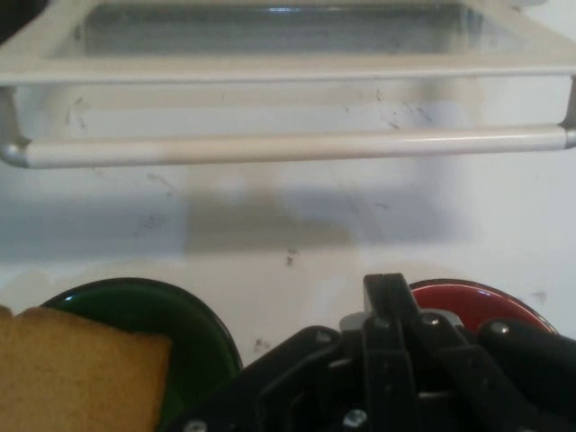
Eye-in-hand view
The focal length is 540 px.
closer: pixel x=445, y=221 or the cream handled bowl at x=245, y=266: Not found
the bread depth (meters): 0.32
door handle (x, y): x=289, y=148
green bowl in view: Yes
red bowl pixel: x=481, y=301
